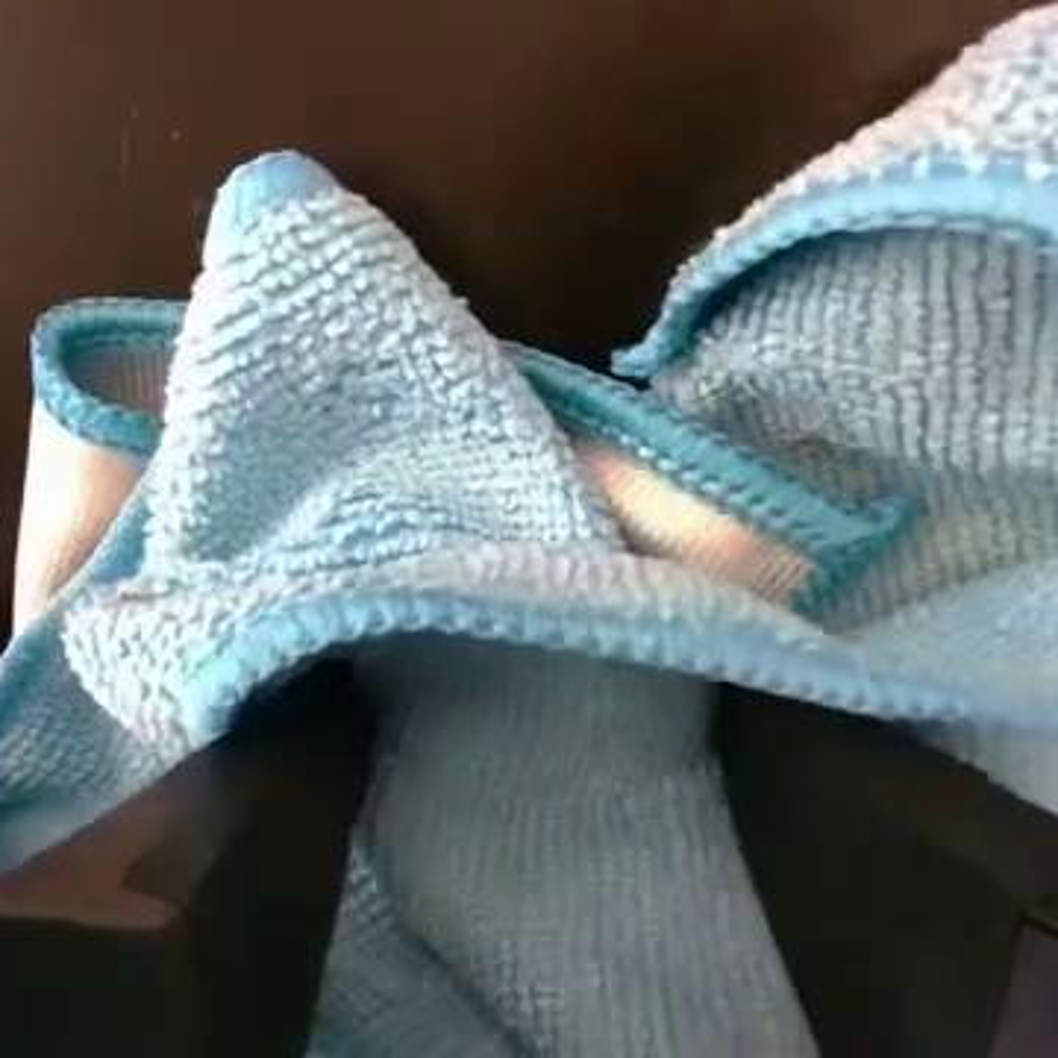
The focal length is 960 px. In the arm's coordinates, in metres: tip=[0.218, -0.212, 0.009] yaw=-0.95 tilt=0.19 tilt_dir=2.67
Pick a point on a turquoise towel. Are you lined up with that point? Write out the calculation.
Turquoise towel: pixel (536, 886)
Going straight down, the gripper lands at: (543, 704)
Error right in the picture: about 0.001 m
Error up in the picture: about -0.013 m
Picture right, in the arm's axes = (cos(yaw), sin(yaw)) = (cos(-0.95), sin(-0.95)) = (0.582, -0.813)
Picture up, in the arm's axes = (-sin(yaw), cos(yaw)) = (0.813, 0.582)
Move = error right * picture right + error up * picture up = 0.001 * (0.582, -0.813) + (-0.013) * (0.813, 0.582) = (-0.010, -0.008) m
New position = tip + move = (0.218, -0.212) + (-0.010, -0.008) = (0.208, -0.220) m
Length of the move = sqrt((-0.010)^2 + (-0.008)^2) = 0.013 m
Lined up (within 0.02 m)? 0.013 < 0.02, so yes
